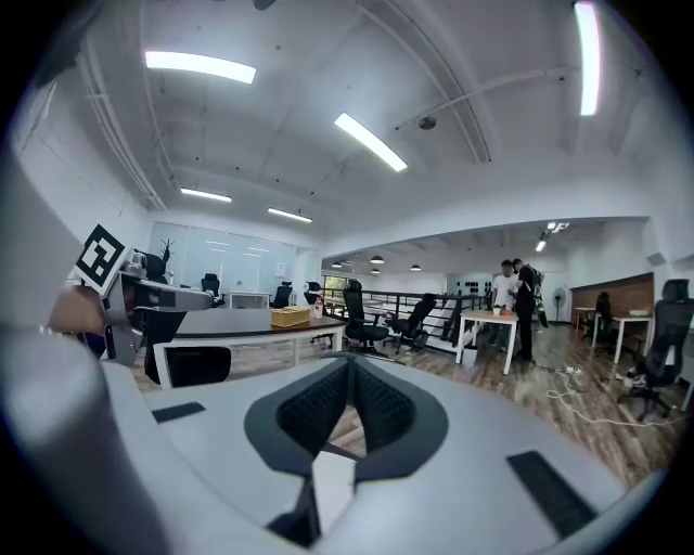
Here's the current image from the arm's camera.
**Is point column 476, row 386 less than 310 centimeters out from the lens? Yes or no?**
yes

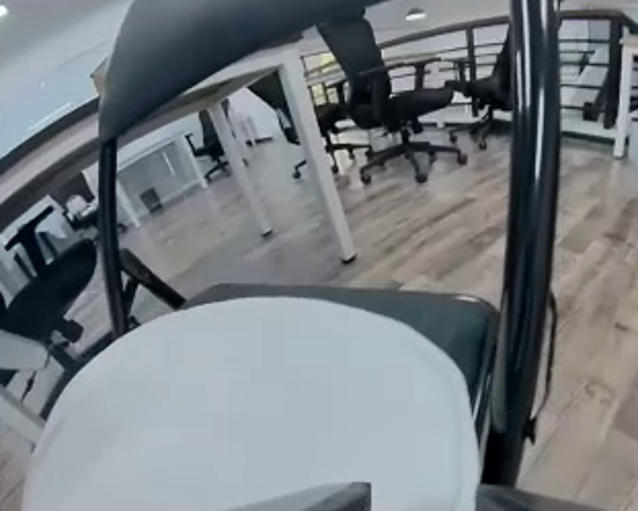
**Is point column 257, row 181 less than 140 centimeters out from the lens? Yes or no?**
no

